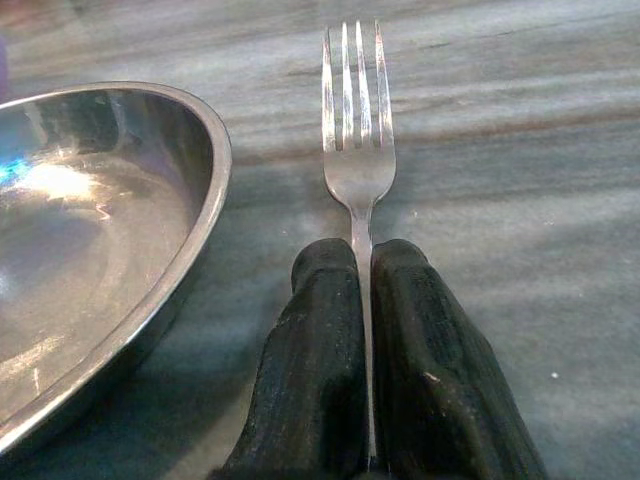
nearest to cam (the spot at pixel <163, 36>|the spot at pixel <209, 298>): spot at pixel <209, 298>
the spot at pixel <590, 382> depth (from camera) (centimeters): 9
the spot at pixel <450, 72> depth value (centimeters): 19
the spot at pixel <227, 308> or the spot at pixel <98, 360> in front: spot at pixel <98, 360>
